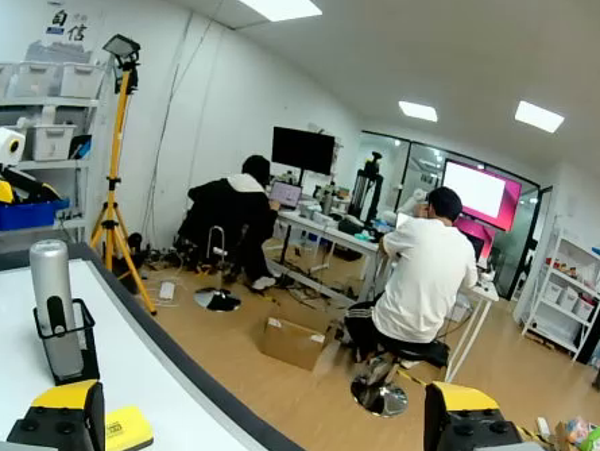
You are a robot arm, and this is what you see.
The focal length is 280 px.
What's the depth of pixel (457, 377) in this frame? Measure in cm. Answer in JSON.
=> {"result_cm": 175.6}
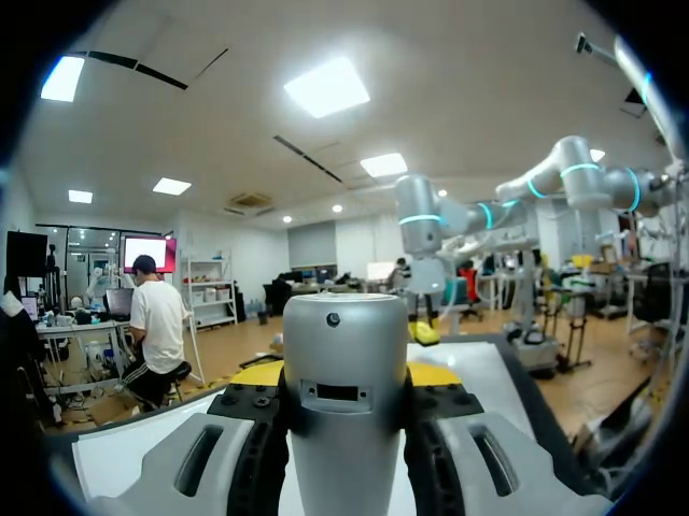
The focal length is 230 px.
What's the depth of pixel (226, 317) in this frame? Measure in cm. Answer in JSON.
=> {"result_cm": 442.3}
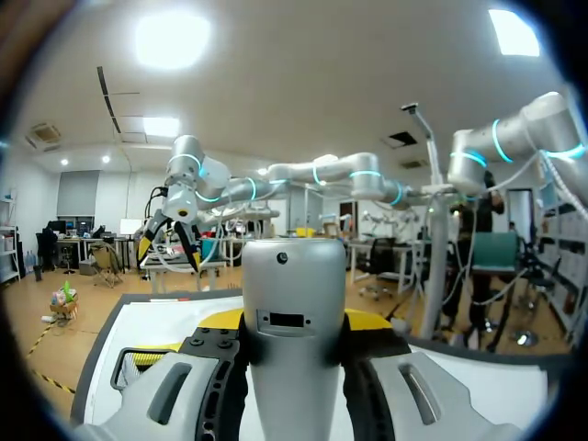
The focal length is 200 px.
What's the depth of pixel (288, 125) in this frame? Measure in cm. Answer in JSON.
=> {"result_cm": 277.1}
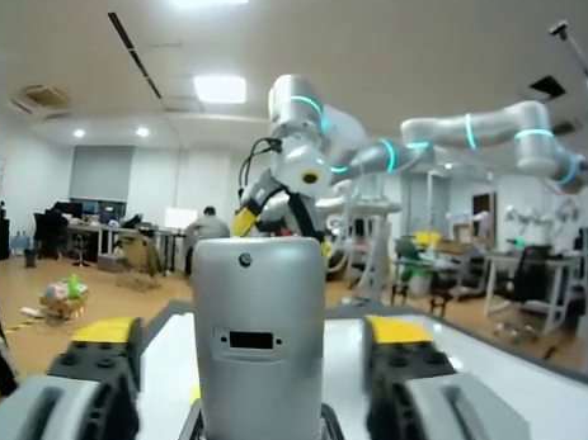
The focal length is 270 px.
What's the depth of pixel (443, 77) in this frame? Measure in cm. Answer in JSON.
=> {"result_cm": 231.8}
